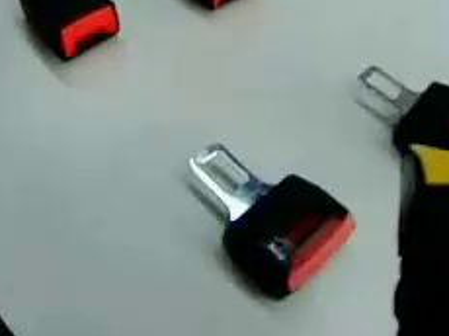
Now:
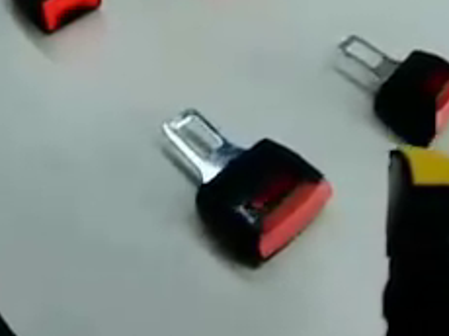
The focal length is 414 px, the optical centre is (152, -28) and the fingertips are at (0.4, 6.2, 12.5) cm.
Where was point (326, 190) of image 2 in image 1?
[351, 224]
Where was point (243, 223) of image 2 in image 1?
[273, 260]
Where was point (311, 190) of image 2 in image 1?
[337, 225]
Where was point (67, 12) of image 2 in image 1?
[85, 39]
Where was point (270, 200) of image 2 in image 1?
[299, 237]
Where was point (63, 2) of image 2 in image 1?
[82, 30]
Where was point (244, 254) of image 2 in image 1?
[269, 287]
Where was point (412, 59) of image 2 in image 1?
[431, 91]
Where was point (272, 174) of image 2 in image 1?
[300, 211]
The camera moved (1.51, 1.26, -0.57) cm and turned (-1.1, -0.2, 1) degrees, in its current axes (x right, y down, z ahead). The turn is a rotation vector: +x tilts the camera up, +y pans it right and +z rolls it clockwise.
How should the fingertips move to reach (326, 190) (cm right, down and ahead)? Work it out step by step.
In image 1: (351, 224)
Lens distortion: too large to triangulate
Estimated depth ≈ 15.4 cm
Right of the camera ≈ 7.8 cm
Down from the camera ≈ 9.7 cm
From the fingertips = (right, down, depth) − fingertips = (7.8, 9.7, 15.4) − (0.4, 6.2, 12.5) = (7.4, 3.5, 2.9) cm
Between the fingers? no
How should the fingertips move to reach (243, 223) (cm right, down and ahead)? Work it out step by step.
In image 1: (273, 260)
Lens distortion: too large to triangulate
Estimated depth ≈ 14.5 cm
Right of the camera ≈ 3.8 cm
Down from the camera ≈ 10.4 cm
From the fingertips = (right, down, depth) − fingertips = (3.8, 10.4, 14.5) − (0.4, 6.2, 12.5) = (3.4, 4.2, 2.0) cm
Between the fingers? no
